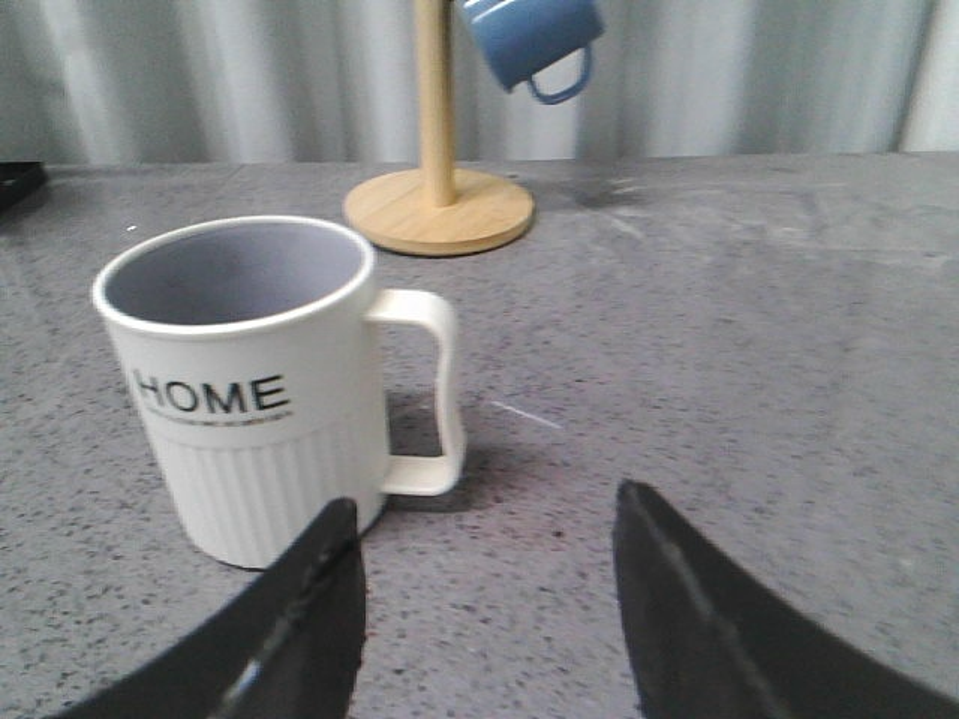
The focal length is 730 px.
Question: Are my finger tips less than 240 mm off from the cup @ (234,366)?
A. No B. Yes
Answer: B

